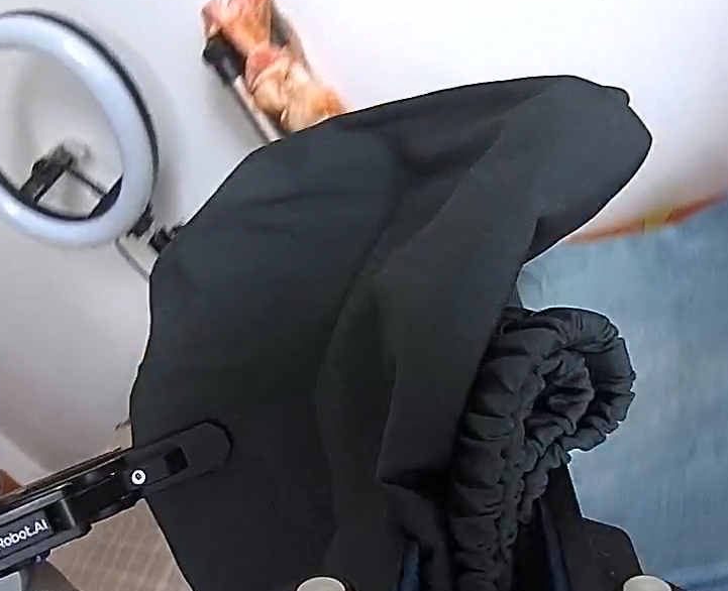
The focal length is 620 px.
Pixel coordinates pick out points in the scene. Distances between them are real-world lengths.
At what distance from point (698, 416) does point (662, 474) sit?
0.109 feet

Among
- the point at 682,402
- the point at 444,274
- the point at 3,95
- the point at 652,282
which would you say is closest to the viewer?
the point at 444,274

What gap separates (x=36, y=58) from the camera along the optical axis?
22.83 inches

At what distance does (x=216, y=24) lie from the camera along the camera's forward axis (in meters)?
0.42

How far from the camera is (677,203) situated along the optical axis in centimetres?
43.4

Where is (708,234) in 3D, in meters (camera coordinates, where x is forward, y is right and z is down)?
(0.320, 0.198, -0.037)

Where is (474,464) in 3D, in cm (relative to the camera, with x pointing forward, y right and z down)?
(9.2, 1.6, 2.6)

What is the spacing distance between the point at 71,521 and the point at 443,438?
15.7cm

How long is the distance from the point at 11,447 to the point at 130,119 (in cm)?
185.8

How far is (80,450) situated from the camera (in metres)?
1.51

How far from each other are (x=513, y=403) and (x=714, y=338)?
23.9 cm

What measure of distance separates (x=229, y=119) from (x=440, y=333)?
0.49m

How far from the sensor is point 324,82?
0.48 m

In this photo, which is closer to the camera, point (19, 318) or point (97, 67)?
point (97, 67)

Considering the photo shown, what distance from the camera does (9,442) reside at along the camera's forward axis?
186.1 cm

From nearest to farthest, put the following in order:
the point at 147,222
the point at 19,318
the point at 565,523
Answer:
the point at 565,523 < the point at 147,222 < the point at 19,318

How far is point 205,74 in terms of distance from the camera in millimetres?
521

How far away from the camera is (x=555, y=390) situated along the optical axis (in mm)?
107

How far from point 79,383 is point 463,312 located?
4.015 ft

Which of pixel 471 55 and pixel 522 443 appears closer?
pixel 522 443

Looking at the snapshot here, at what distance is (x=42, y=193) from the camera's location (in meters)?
0.62

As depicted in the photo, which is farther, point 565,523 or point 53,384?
point 53,384

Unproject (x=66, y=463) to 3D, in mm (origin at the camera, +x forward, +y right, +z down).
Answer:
(1689, -922, 490)
